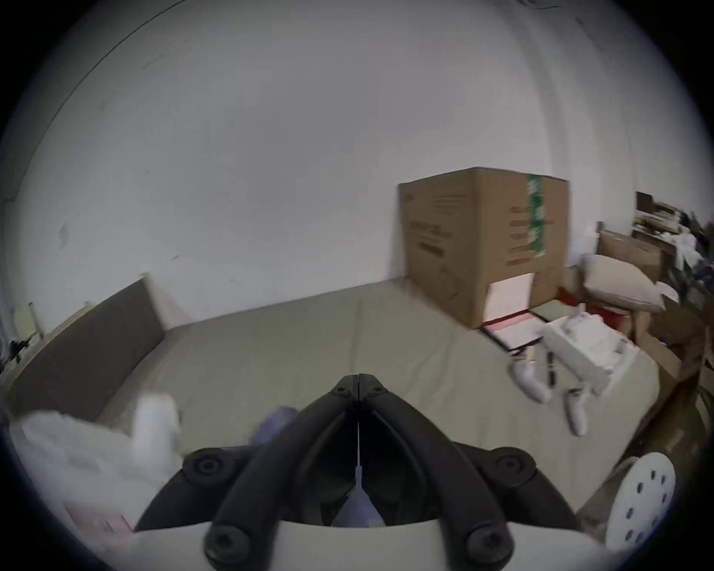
shallower of the spot at pixel column 238, row 256 and the spot at pixel column 230, row 360:
spot at pixel column 230, row 360
more distant: the spot at pixel column 446, row 148 or the spot at pixel column 467, row 282:
spot at pixel column 446, row 148
farther item, the spot at pixel column 476, row 439 vs the spot at pixel column 394, row 111:
spot at pixel column 394, row 111
the spot at pixel column 249, row 431 observed depth (cm):
38.3
3D dist the spot at pixel column 230, row 360 to the spot at pixel column 476, row 439 (cm):
77.1
